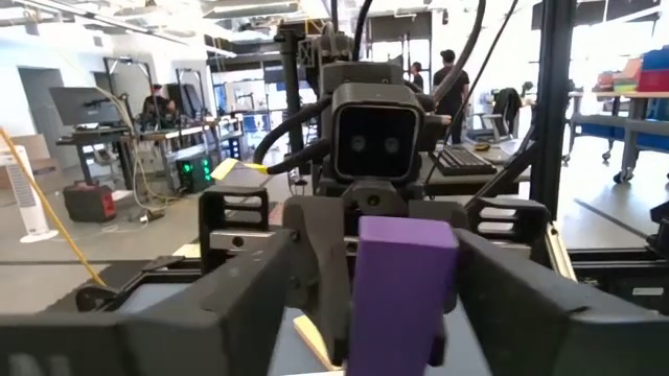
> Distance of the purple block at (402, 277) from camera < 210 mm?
Yes
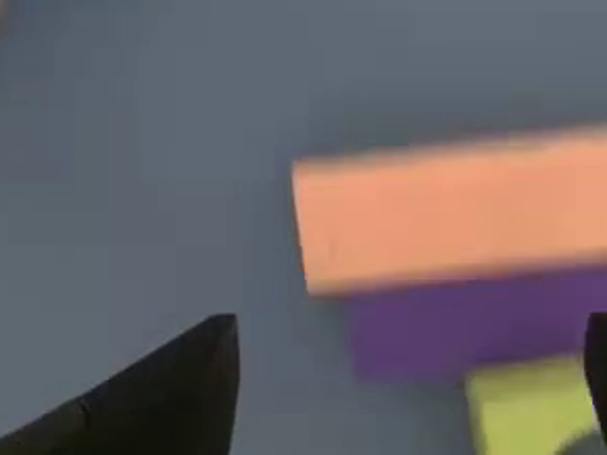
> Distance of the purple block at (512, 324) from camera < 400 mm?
Yes
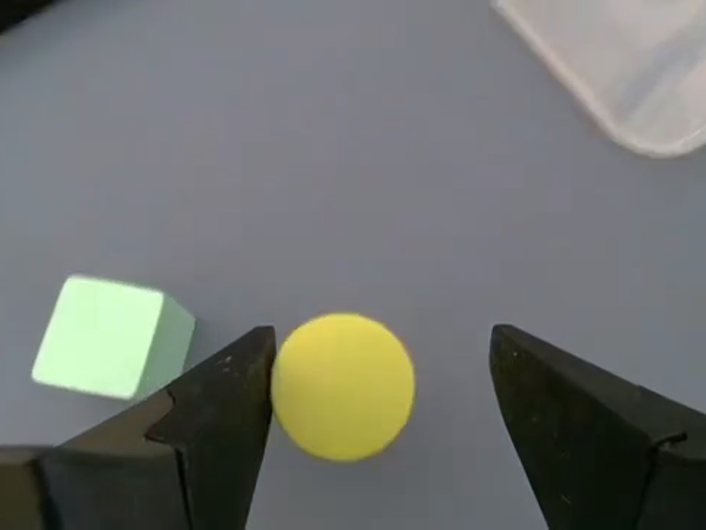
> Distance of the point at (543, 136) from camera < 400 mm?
Yes
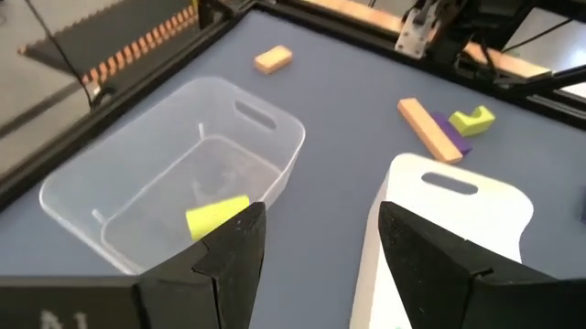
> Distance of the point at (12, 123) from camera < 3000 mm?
Yes
